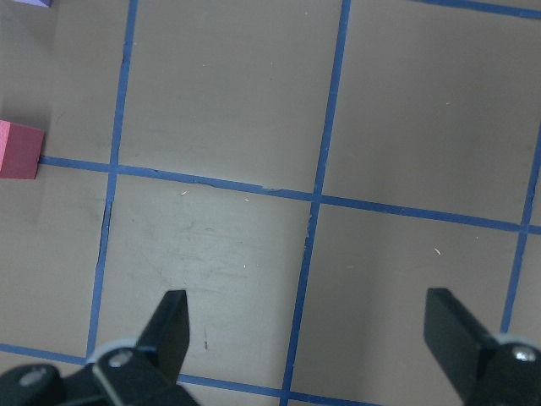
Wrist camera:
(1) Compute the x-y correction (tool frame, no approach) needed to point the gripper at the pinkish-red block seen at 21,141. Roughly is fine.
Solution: 295 millimeters left and 47 millimeters up
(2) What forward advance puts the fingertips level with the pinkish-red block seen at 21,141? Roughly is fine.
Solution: 277 millimeters
